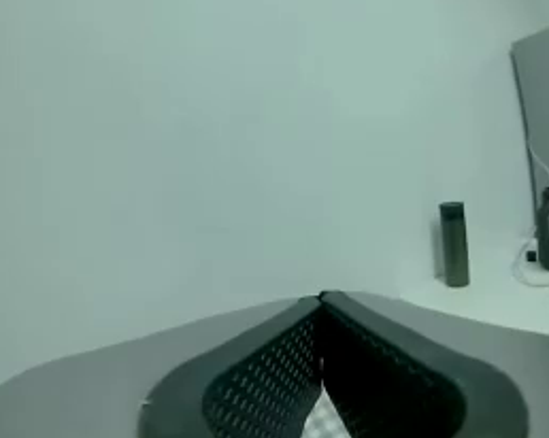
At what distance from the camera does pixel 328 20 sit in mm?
679

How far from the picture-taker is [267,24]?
25.06 inches

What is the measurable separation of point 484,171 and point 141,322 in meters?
1.012

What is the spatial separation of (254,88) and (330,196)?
30.1 cm

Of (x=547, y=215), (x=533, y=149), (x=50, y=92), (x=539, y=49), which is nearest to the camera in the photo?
(x=50, y=92)

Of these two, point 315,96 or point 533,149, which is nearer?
point 315,96

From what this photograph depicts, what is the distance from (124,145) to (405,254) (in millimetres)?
709

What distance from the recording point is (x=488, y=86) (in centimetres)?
87.6

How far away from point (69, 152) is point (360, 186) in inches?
24.87

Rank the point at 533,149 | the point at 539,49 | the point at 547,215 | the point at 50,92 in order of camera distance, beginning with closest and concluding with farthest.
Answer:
the point at 50,92, the point at 547,215, the point at 539,49, the point at 533,149

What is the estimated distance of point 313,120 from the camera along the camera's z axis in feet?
2.291

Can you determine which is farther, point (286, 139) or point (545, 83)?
point (545, 83)

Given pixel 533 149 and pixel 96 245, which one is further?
pixel 533 149

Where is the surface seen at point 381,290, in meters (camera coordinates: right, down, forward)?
(0.264, 0.186, 0.801)

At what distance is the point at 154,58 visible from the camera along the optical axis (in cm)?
57.8

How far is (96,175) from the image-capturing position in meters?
0.579

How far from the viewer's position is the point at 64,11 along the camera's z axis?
50.6cm

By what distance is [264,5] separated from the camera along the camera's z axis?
2.060 ft

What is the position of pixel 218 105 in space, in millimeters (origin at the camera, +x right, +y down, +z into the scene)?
(-120, -231, 632)

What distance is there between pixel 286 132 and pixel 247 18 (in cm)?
28.0

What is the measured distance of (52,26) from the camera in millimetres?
504

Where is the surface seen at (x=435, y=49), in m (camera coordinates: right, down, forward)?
(0.483, -0.486, 0.790)

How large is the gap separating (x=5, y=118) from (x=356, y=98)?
0.768m
